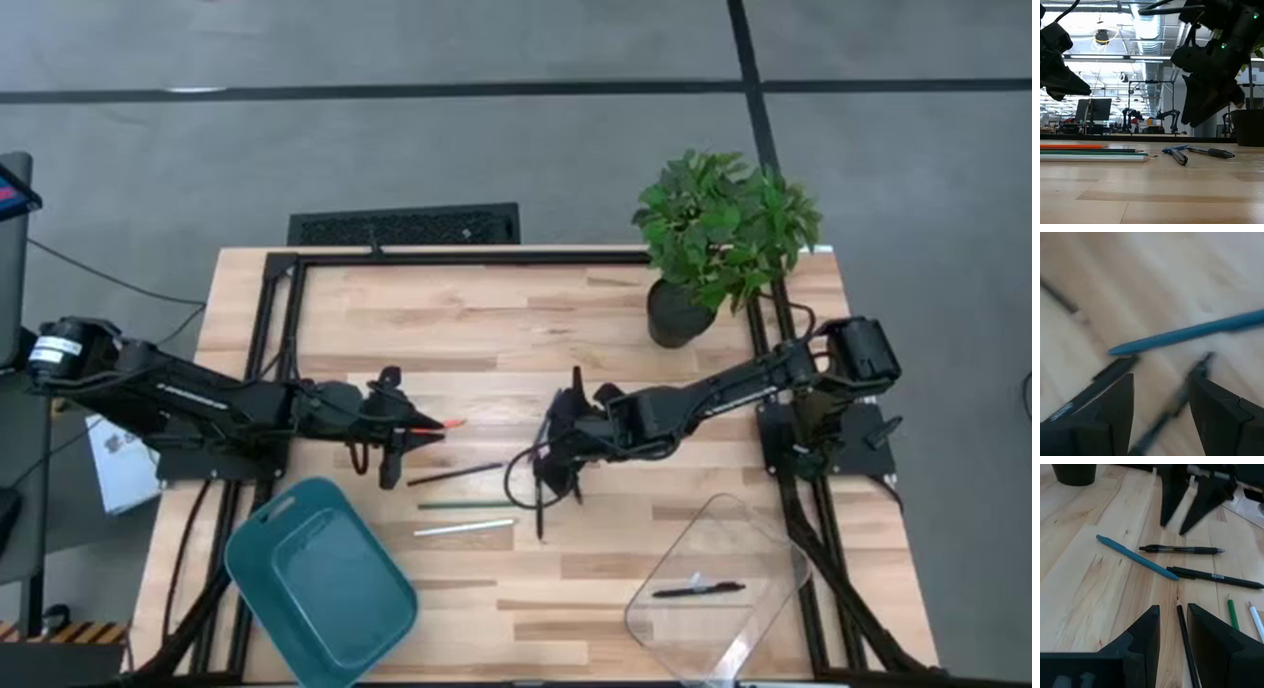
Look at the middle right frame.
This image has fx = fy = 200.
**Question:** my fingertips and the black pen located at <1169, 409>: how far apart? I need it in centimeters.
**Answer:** 5.3 centimetres.

